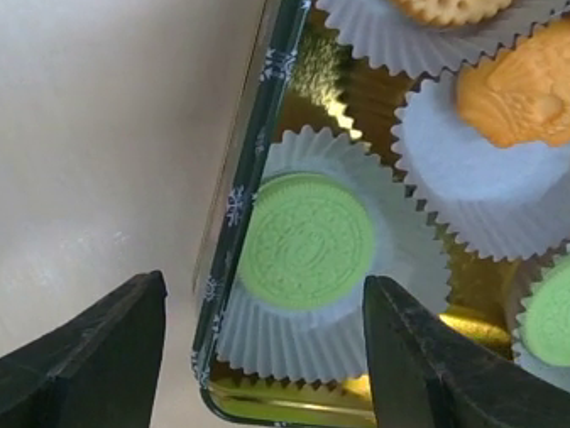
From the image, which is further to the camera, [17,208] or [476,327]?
[476,327]

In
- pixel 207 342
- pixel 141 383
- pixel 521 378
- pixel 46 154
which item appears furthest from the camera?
pixel 46 154

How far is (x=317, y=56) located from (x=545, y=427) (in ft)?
0.48

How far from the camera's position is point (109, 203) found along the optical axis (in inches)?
7.99

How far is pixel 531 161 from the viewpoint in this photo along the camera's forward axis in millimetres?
211

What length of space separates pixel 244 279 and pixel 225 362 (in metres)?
0.03

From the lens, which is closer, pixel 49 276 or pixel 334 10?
pixel 334 10

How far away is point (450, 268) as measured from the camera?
0.23 meters

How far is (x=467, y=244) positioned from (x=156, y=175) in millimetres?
102

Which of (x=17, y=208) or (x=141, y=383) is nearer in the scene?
(x=141, y=383)

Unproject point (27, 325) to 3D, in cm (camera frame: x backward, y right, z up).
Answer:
(-21.4, -8.3, -3.6)

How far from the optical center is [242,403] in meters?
0.19

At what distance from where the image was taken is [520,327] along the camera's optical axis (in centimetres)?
21.5

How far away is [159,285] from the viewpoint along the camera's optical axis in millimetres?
146

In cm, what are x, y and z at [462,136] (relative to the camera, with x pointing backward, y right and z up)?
(-20.3, 5.5, 2.4)

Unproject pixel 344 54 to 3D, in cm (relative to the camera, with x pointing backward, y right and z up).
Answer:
(-19.5, 1.7, 4.7)

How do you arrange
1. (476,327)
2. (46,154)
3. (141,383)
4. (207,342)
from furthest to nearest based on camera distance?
(476,327) > (46,154) > (207,342) > (141,383)

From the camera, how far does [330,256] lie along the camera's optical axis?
20.3cm

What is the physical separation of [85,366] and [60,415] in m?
0.01

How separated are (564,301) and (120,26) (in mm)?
162

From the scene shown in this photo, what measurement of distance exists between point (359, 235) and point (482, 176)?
47 mm

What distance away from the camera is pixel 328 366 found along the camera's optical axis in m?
0.21

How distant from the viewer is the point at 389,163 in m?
0.20
